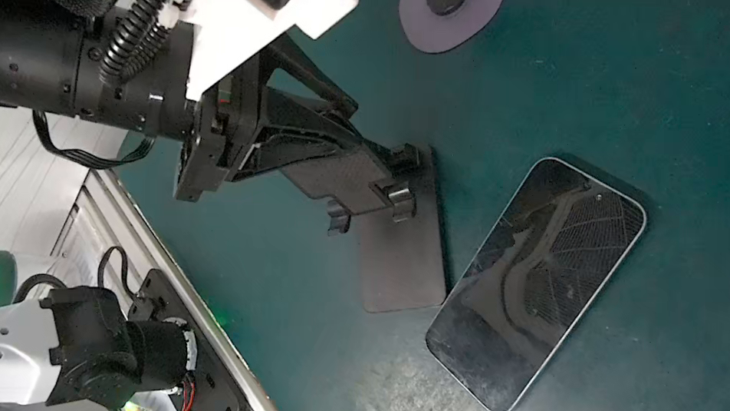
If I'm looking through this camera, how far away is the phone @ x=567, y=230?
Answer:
About 31.4 cm
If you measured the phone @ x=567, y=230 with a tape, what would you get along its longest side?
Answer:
About 14.5 cm
